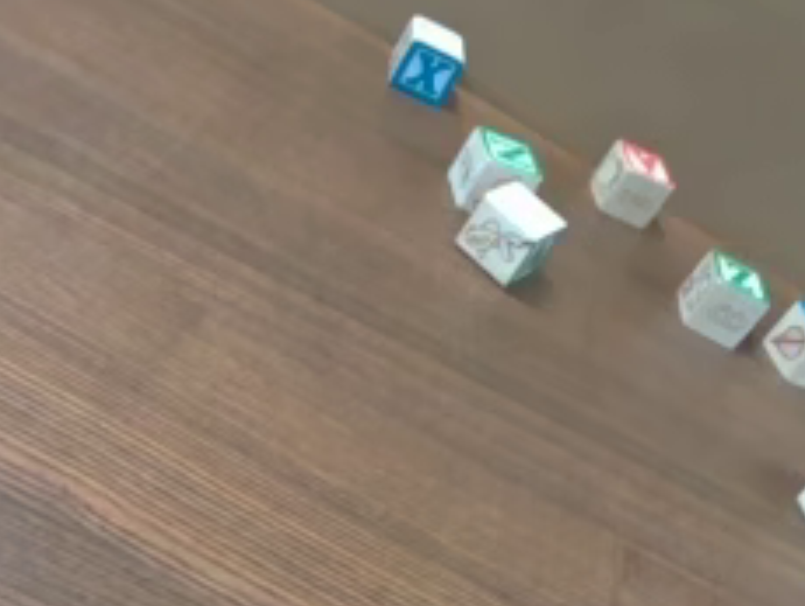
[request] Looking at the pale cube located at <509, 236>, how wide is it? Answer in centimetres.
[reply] about 3.7 cm
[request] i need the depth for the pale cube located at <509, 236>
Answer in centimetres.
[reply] about 47.6 cm
